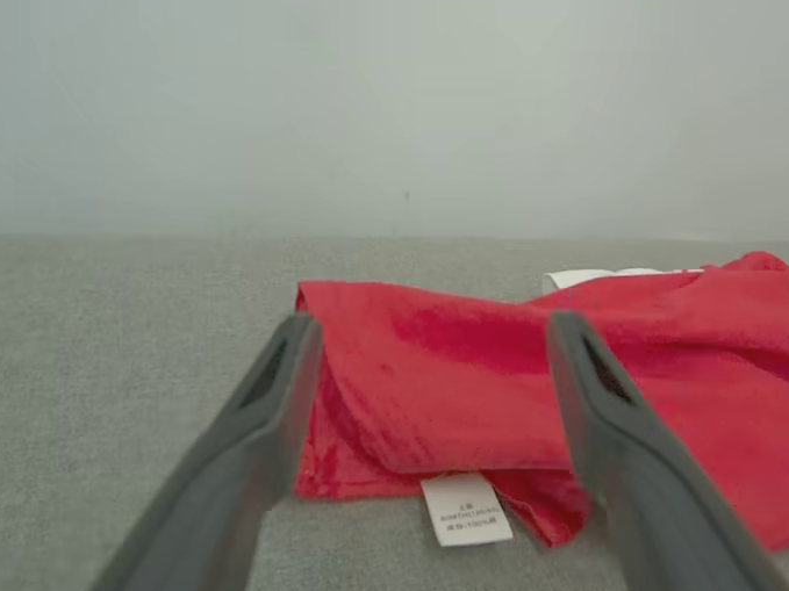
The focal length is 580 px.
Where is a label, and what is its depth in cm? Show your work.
Position in the image: (466, 509)
Edges: (428, 517), (500, 503)
Size in the image = √((500 − 428)² + (517 − 503)²) = 73 px
Real size ≈ 2.7 cm
Depth = focal length × real size ÷ size in the image = 580 × 2.7 ÷ 73 = 21.5 cm
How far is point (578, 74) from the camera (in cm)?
64.2
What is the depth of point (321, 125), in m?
0.584
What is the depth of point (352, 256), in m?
0.367
